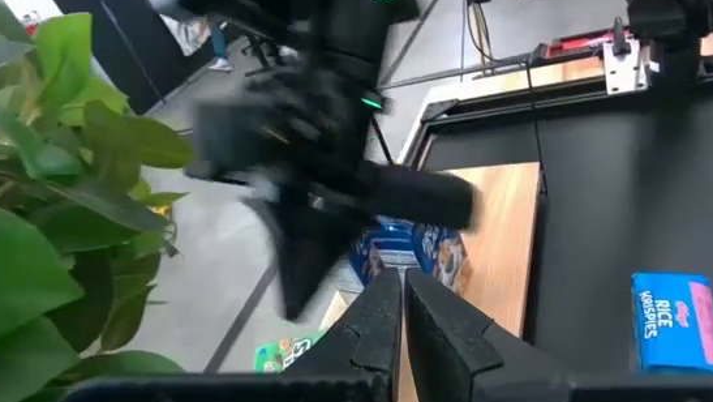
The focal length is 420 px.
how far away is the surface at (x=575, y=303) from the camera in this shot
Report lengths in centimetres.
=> It's roughly 40.2 centimetres from the lens.
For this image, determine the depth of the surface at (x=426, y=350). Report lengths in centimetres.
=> 7.9 centimetres from the camera.
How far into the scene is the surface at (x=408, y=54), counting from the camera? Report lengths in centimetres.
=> 342.8 centimetres from the camera.
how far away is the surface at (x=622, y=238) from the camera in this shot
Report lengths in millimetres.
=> 437 millimetres.
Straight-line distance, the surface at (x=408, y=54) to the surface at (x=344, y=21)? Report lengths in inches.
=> Approximately 133.9 inches.
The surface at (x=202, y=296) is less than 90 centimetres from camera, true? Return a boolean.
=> False
